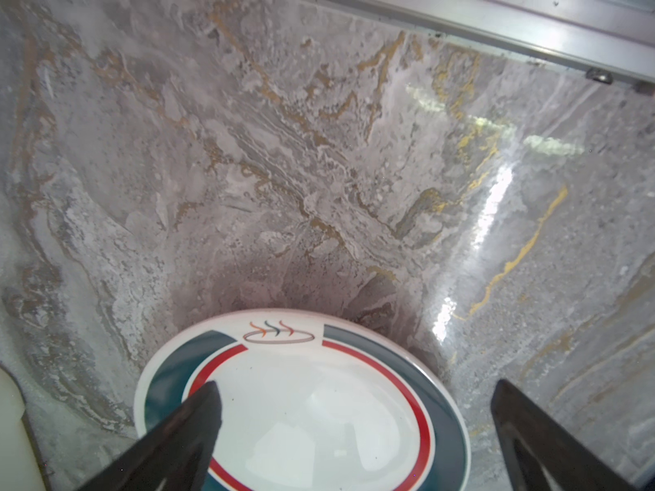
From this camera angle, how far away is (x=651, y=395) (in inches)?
5.00

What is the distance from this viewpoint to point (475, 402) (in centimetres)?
14.7

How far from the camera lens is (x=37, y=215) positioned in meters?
0.146

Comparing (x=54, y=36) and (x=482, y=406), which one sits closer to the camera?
(x=54, y=36)

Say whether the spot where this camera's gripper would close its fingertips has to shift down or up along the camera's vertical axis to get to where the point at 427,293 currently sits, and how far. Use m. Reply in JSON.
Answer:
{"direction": "up", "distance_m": 0.027}

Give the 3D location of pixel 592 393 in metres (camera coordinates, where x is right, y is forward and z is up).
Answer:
(0.139, 0.132, -0.072)

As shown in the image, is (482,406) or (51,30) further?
(482,406)

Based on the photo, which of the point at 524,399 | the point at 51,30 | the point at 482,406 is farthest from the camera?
the point at 482,406

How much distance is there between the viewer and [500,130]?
0.317 ft

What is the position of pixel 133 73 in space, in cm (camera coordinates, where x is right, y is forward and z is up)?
(-7.4, 11.3, 6.2)

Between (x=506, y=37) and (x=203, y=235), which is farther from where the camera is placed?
(x=203, y=235)

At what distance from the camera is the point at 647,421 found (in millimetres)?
133

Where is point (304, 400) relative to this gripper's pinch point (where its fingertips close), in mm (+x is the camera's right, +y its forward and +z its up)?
(-21, 65, -33)

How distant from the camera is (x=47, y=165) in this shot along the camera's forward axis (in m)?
0.135

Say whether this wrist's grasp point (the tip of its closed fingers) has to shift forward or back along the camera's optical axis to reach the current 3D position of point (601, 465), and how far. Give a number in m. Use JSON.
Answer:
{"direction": "back", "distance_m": 0.041}

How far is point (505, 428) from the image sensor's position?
7.8 cm

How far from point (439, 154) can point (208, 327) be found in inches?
4.71

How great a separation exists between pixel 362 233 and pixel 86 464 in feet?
0.882

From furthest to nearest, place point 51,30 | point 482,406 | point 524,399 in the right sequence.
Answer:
1. point 482,406
2. point 51,30
3. point 524,399

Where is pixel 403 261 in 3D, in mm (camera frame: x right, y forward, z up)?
(35, 123, -7)

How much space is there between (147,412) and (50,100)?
0.479 ft

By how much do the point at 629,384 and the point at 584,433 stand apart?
3.8 centimetres

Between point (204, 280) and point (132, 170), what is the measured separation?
55 mm

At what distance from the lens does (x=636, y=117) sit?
8.7cm

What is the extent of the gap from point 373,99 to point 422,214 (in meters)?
0.047

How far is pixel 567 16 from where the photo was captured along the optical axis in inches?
3.27

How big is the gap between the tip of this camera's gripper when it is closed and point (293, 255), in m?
0.062
